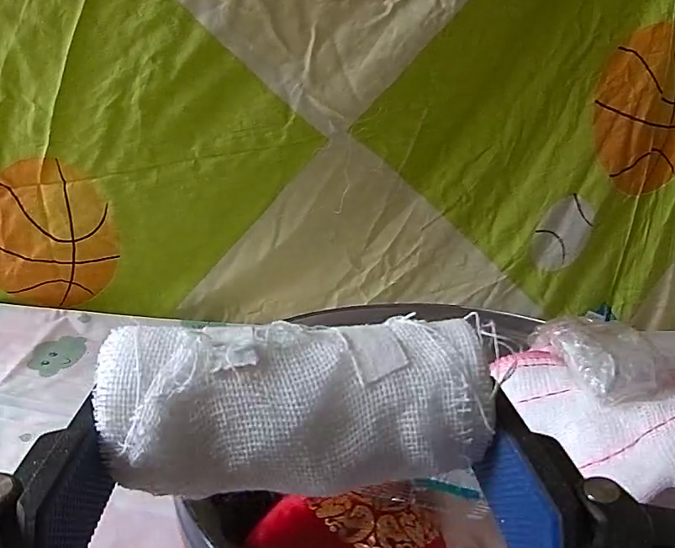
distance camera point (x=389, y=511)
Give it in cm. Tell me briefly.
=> Approximately 18.0 cm.
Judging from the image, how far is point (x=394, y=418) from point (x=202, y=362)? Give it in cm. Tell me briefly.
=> 3.7 cm or so.
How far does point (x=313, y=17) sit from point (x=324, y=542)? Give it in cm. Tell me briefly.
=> 34.1 cm
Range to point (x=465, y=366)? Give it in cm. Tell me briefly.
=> Close to 9.6 cm.
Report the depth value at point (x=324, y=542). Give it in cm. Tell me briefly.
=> Close to 16.3 cm.
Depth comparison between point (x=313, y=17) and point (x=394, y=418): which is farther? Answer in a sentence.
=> Point (x=313, y=17) is farther.
